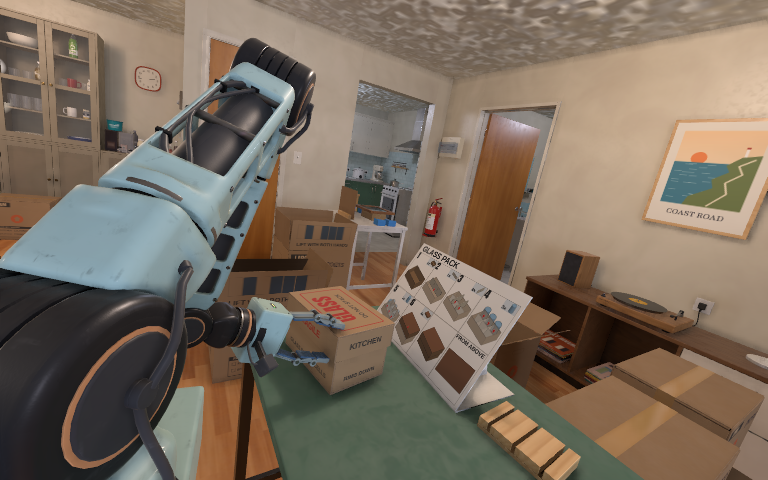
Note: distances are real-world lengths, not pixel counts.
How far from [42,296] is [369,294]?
311.4cm

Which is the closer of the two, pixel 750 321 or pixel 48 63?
pixel 750 321

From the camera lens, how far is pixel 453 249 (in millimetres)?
3949

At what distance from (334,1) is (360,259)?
280.8 cm

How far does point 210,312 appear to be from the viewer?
0.49 meters

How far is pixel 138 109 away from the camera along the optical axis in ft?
13.34

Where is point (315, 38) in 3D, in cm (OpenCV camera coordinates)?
(-65.1, -191.4, 304.7)

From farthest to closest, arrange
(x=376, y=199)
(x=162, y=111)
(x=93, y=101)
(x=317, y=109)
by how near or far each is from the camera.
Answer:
1. (x=376, y=199)
2. (x=162, y=111)
3. (x=93, y=101)
4. (x=317, y=109)

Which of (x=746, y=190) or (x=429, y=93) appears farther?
(x=429, y=93)

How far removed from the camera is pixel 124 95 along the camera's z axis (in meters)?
3.96

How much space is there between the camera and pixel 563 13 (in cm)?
212.1

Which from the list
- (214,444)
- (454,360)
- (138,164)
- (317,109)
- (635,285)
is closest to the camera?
(138,164)

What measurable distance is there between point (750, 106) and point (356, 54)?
3.02 metres

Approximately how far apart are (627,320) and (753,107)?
142.5cm

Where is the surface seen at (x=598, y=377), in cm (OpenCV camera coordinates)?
(143.0, 91.6, 213.8)

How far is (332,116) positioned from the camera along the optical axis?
10.936 ft

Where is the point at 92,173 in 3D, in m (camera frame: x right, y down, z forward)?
(-3.401, -0.776, 3.741)

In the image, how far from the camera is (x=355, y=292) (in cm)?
322.0

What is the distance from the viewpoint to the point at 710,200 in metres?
1.98

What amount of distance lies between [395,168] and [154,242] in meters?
6.94

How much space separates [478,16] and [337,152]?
1.78m

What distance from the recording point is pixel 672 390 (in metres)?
1.05

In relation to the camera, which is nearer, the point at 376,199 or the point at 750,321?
the point at 750,321
